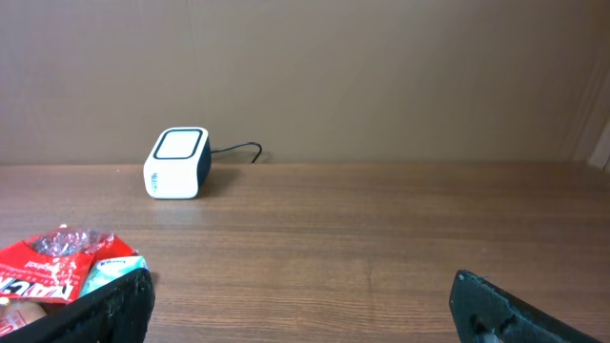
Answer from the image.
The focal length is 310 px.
In the approach direction, what's the distance between the fingertips and the red bag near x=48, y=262 in cm? No need to be exact. Format: JSON
Answer: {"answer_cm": 16}
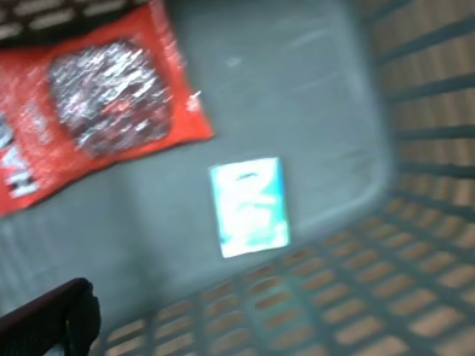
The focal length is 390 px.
In the approach direction, what's the distance between the fingertips and the red bag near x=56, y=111 in cm? No need to be exact. Format: JSON
Answer: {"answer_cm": 19}
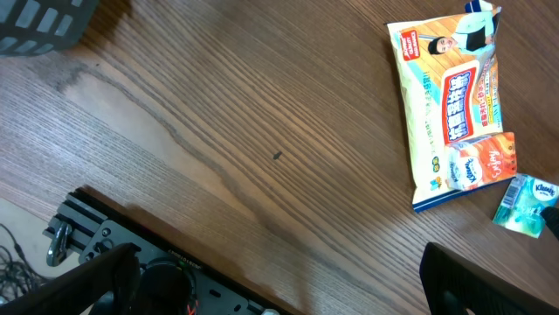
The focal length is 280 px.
In the approach direction, what's the distance between the fingertips and the colourful snack packet near x=530, y=195 in cm? No need to be exact. Format: JSON
Answer: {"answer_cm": 23}
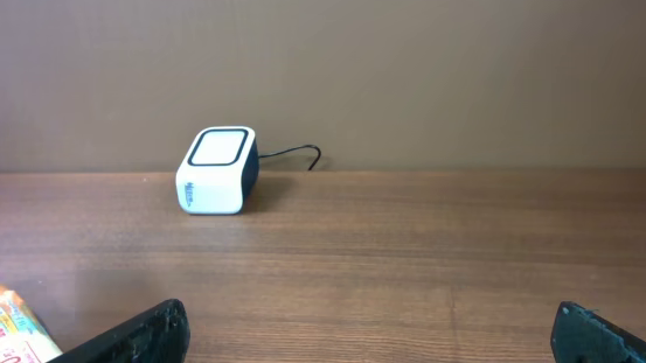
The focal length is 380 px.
In the approach direction, what's the distance between the fingertips and the yellow packet in cm? No need to be exact. Format: JSON
Answer: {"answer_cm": 13}
